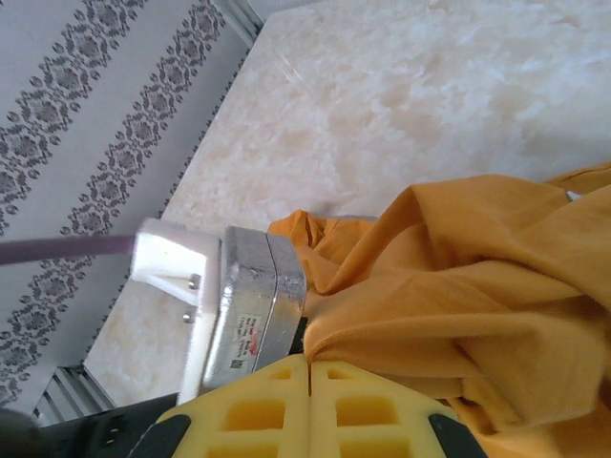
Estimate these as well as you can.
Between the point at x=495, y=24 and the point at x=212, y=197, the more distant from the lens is the point at x=212, y=197.
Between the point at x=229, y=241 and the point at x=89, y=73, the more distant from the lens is the point at x=89, y=73.
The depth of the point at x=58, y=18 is 53.3cm.
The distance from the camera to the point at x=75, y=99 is 57.0cm.
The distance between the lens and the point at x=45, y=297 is 59.4cm.
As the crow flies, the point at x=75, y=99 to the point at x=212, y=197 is 25.7cm.
